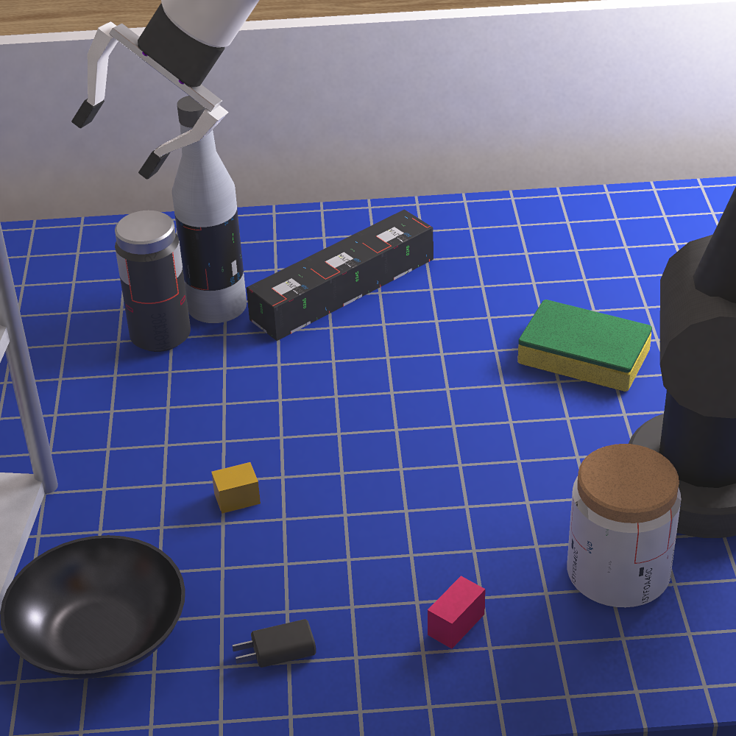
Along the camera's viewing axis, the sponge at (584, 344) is 1.44 m out.
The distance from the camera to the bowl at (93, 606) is 1.24 m.
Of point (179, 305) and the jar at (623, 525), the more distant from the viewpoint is point (179, 305).
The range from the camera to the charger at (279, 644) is 1.19 m.
